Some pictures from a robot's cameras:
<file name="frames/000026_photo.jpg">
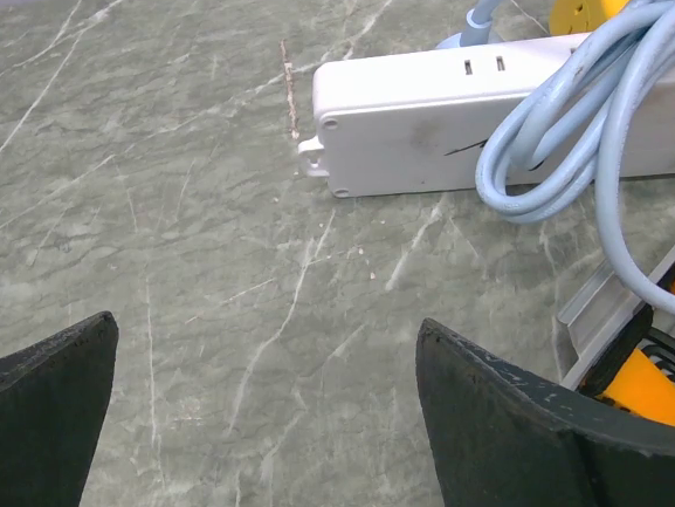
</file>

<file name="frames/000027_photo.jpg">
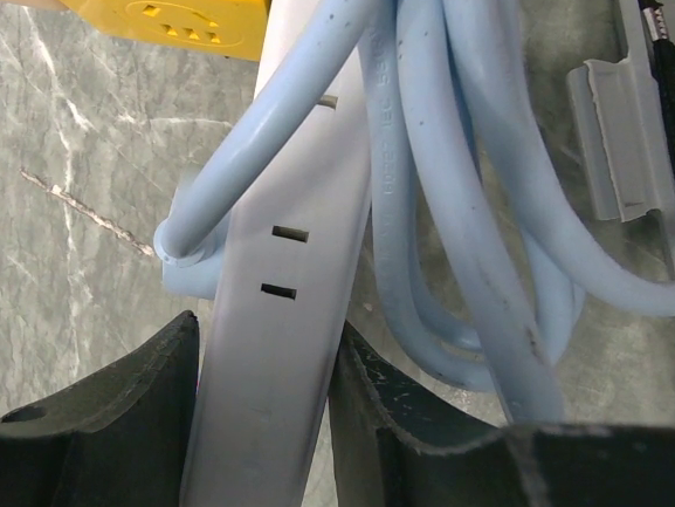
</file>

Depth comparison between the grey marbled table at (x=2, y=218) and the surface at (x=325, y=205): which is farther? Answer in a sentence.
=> The farther one is the grey marbled table at (x=2, y=218).
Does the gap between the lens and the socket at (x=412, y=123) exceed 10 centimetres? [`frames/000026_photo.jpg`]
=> Yes
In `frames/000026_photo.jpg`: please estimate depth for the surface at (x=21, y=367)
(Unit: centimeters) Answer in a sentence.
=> I'd say 9.2 centimetres.
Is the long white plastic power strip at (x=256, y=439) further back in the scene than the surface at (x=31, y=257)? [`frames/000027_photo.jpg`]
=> No
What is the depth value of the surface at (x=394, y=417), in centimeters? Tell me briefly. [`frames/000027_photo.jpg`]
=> Somewhere near 7.8 centimetres.
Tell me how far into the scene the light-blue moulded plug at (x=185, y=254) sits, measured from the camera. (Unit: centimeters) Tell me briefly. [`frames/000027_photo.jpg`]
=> Approximately 10.6 centimetres.
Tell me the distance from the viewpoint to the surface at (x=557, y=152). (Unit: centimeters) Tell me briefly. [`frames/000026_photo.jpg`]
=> Close to 23.5 centimetres.
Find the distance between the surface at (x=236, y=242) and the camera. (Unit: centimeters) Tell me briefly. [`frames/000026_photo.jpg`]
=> Maybe 27.6 centimetres.
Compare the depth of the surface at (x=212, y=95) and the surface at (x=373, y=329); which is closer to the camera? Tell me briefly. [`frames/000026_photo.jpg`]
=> the surface at (x=373, y=329)
